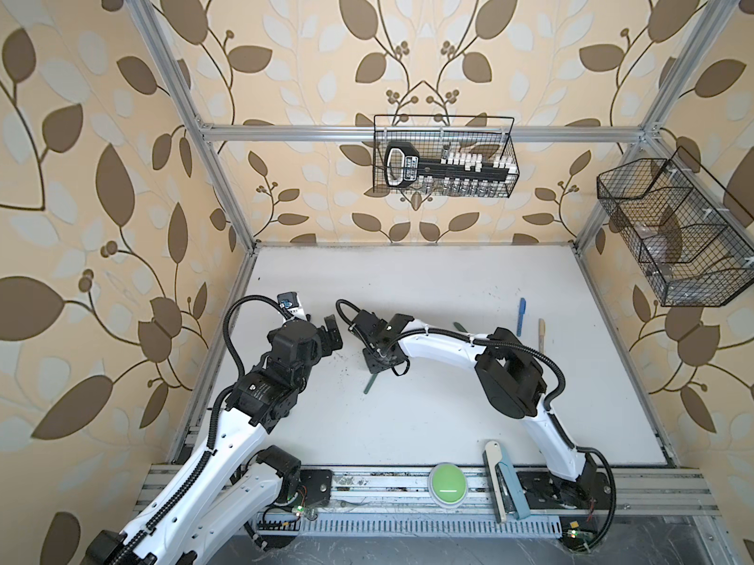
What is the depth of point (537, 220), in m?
1.179
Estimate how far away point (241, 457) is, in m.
0.485
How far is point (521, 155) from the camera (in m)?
0.995
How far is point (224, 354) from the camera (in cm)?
98.4
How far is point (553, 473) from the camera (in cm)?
65.7
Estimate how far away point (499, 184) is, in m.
0.871
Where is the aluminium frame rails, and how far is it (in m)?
(363, 491), 0.763 m
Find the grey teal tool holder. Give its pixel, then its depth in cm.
(507, 496), 72.0 cm
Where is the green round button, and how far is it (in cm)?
(448, 486), 73.2 cm
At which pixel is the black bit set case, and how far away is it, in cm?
(451, 173), 84.6 cm
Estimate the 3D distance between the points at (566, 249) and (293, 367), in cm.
103.5
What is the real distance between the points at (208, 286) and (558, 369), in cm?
93.7
